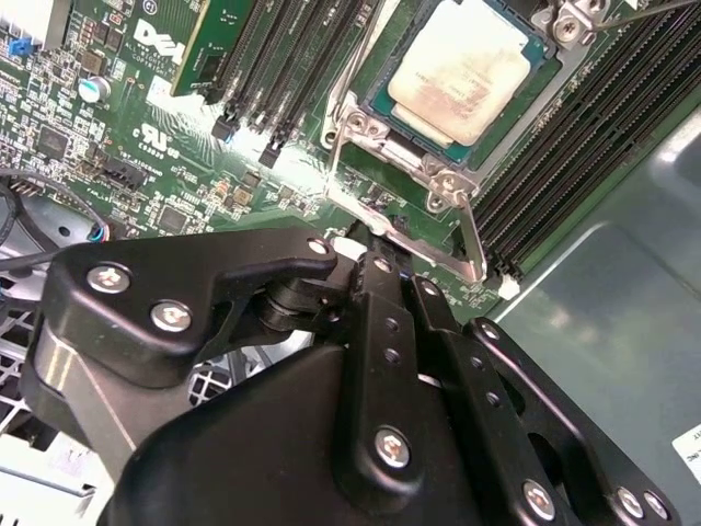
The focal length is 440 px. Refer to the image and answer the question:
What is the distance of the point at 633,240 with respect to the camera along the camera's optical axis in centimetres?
17.4

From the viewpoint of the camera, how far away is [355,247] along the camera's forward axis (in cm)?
13.7

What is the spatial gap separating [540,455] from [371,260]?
6.5cm

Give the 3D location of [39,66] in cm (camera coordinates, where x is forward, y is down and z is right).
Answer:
(17.1, -7.7, -12.3)

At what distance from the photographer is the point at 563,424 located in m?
0.096

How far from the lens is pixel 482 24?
6.07 inches

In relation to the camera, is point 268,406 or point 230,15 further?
point 230,15

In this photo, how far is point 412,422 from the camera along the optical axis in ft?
0.226

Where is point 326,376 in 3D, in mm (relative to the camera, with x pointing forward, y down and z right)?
(79, 21, -4)

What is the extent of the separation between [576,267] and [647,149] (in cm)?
5.8

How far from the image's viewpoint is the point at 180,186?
0.197m

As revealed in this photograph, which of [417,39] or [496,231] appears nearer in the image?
[417,39]

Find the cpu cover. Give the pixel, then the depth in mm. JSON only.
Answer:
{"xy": [437, 173], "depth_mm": 186}

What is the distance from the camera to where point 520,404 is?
4.08 inches

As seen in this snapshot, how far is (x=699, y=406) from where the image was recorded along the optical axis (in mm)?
127

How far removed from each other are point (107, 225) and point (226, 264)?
0.133 m

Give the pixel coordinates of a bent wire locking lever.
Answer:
(473, 236)

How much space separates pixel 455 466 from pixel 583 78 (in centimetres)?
16.0

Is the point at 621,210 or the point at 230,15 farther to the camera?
the point at 621,210
